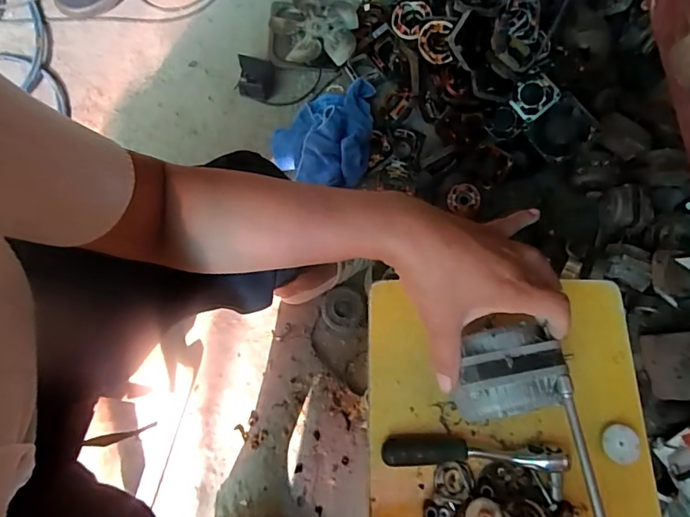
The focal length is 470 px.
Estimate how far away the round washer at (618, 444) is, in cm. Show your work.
Edge pixels: (620, 423), (620, 465)
Physical size parallel to the image plane ≈ 3.5 cm
Apparent size = 465 − 423 = 42 px
Distance from the camera = focal length × physical size / apparent size = 470 × 3.5 / 42 = 39.2 cm
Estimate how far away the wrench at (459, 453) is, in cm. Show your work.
Edge pixels: (383, 442), (560, 477)
Physical size parallel to the image plane ≈ 14.9 cm
Apparent size = √((560 − 383)² + (477 − 442)²) = 180 px
Distance from the camera = focal length × physical size / apparent size = 470 × 14.9 / 180 = 38.9 cm
